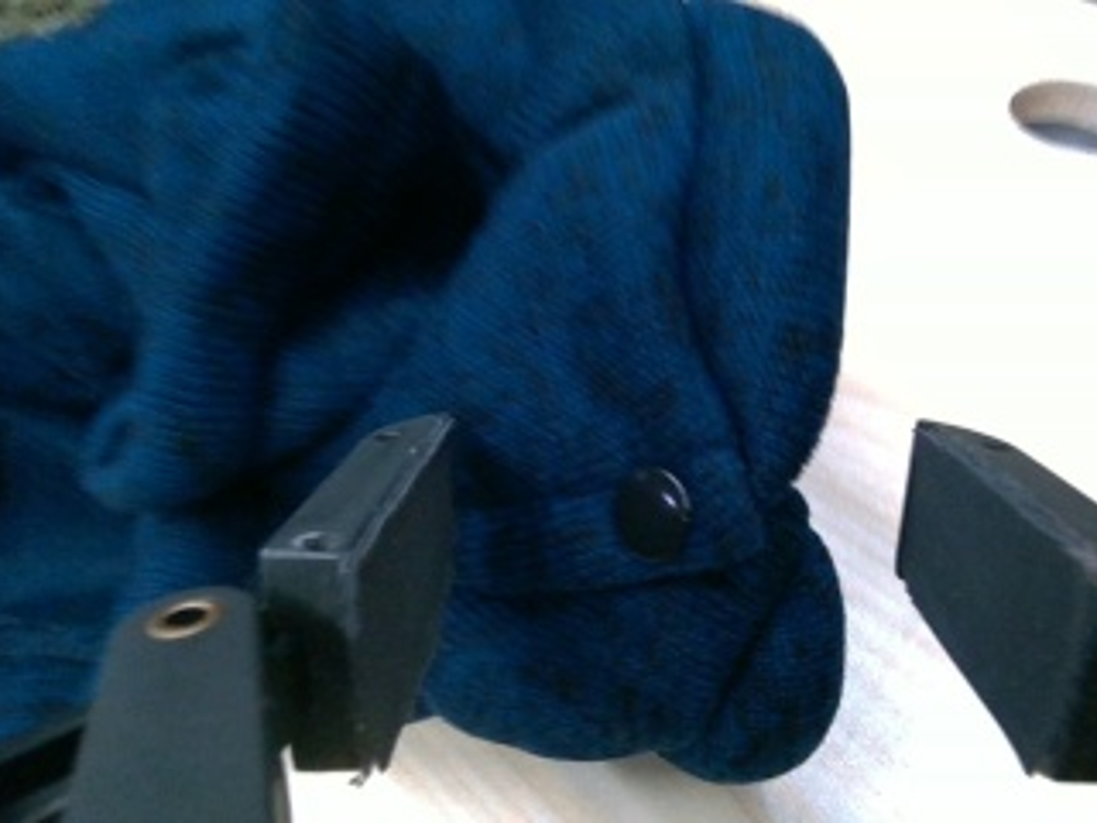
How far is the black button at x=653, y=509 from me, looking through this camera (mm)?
About 117mm
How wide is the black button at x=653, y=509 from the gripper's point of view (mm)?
About 12mm
